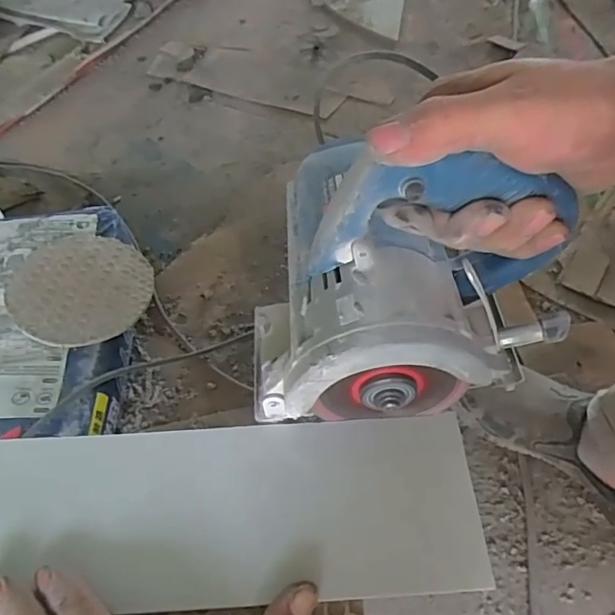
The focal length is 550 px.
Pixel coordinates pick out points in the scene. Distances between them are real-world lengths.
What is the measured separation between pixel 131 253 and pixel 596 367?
0.606 metres

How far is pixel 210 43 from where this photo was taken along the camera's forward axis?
3.790 feet

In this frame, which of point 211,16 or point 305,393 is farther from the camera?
point 211,16

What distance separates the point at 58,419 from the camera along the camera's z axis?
564 millimetres

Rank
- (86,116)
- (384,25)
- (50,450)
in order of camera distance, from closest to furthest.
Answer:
1. (50,450)
2. (86,116)
3. (384,25)

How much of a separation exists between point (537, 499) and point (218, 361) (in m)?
0.409

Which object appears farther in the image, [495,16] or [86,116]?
[495,16]

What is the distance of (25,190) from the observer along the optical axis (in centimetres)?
89.1

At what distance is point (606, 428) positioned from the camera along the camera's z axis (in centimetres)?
52.5

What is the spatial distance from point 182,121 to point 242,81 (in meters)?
0.168

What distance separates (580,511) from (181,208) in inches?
26.53

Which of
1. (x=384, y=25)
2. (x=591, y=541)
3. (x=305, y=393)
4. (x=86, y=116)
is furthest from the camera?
(x=384, y=25)

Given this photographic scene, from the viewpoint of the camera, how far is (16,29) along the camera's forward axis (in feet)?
3.777

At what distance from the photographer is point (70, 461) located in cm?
34.8

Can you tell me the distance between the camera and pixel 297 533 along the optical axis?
0.330 metres

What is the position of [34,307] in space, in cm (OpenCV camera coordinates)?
(-31.4, 0.0, 63.5)

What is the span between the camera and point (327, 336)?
0.994ft

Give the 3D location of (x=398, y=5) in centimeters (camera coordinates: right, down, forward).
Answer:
(20.8, -68.9, 126.0)

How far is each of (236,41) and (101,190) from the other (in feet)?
1.601

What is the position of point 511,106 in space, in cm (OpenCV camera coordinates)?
(9.2, -9.1, 24.8)

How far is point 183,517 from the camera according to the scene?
1.091ft

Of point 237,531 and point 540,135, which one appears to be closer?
point 540,135

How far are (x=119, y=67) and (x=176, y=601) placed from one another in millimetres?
1073
